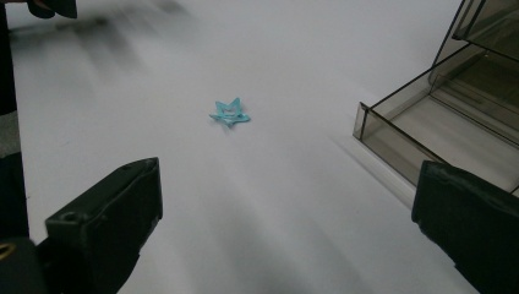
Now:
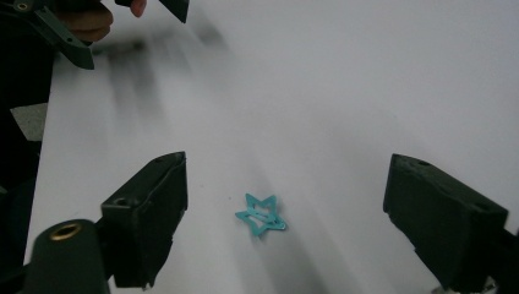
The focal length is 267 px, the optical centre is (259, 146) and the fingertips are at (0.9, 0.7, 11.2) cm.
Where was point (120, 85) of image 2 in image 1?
[93, 48]
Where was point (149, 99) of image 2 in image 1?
[127, 55]
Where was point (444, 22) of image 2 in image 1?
out of view
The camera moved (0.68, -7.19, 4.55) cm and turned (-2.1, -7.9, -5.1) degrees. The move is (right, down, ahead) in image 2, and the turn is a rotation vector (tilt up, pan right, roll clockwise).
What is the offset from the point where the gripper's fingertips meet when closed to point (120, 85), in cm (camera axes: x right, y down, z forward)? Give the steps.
Match in image 1: (93, 48)
Lens distortion: small
Corrected for the turn = (93, 48) rotated by (2.1, 7.9, 5.1) degrees = (147, 32)
Disparity in y = 32 − 85 = -53 px
Pixels from centre = 32 − 146 = -114 px
Depth = (focal length × move down − pixels from centre × move ahead) ÷ disparity = (267 × (-7.19) − (-114) × 4.55) ÷ (-53) = (-1919.73 − (-518.7)) ÷ (-53) = -1401.03 ÷ (-53) = 26.4 cm
Right of the camera = (x − centre x) × depth ÷ focal length = (120 − 259) × 26.4 ÷ 267 = -13.7 cm
Down from the camera = (y − centre y) × depth ÷ focal length = (85 − 146) × 26.4 ÷ 267 = -6.0 cm
Offset = (right, down, depth) − fingertips = (-13.7, -6.0, 26.4) − (0.9, 0.7, 11.2) = (-14.6, -6.7, 15.2) cm
Between the fingers? no
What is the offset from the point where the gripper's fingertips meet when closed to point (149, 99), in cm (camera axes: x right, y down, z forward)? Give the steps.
Match in image 1: (127, 55)
Lens distortion: small
Corrected for the turn = (127, 55) rotated by (2.1, 7.9, 5.1) degrees = (177, 40)
Disparity in y = 40 − 99 = -59 px
Pixels from centre = 40 − 146 = -106 px
Depth = (focal length × move down − pixels from centre × move ahead) ÷ disparity = (267 × (-7.19) − (-106) × 4.55) ÷ (-59) = (-1919.73 − (-482.3)) ÷ (-59) = -1437.43 ÷ (-59) = 24.4 cm
Right of the camera = (x − centre x) × depth ÷ focal length = (149 − 259) × 24.4 ÷ 267 = -10.1 cm
Down from the camera = (y − centre y) × depth ÷ focal length = (99 − 146) × 24.4 ÷ 267 = -4.3 cm
Offset = (right, down, depth) − fingertips = (-10.1, -4.3, 24.4) − (0.9, 0.7, 11.2) = (-11.0, -5.0, 13.2) cm
Between the fingers? no
